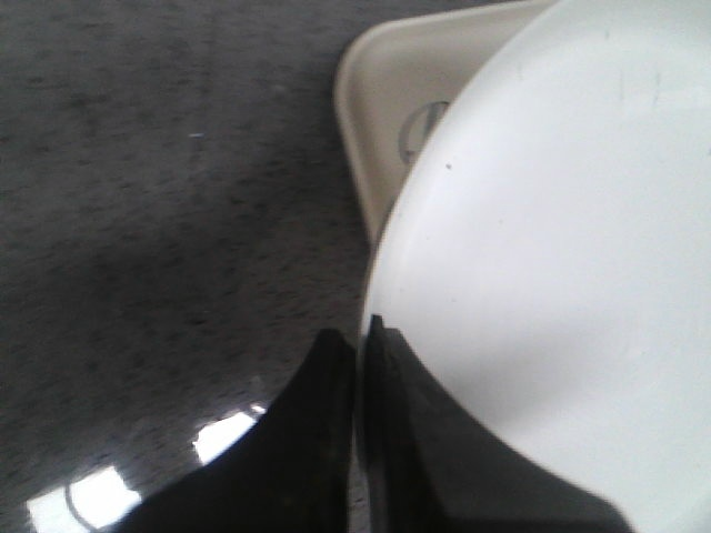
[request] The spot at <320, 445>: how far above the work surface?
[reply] around 0.153 m
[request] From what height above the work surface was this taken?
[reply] around 0.227 m
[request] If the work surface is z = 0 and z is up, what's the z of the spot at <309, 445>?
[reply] around 0.152 m
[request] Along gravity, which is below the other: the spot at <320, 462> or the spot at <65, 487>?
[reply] the spot at <65, 487>
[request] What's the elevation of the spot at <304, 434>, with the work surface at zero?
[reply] around 0.149 m
